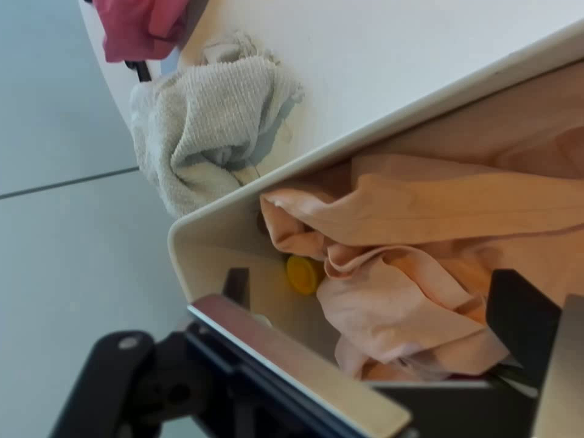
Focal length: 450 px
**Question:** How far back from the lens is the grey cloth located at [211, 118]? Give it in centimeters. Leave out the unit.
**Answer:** 41.9

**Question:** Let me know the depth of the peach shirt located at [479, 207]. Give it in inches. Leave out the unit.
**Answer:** 10.4

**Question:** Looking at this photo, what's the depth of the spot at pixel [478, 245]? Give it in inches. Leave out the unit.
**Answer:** 11.1

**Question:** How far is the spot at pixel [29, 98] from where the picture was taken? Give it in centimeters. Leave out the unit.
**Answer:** 94.7

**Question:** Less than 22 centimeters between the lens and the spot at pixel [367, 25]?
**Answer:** No

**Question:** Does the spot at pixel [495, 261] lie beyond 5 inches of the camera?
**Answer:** Yes

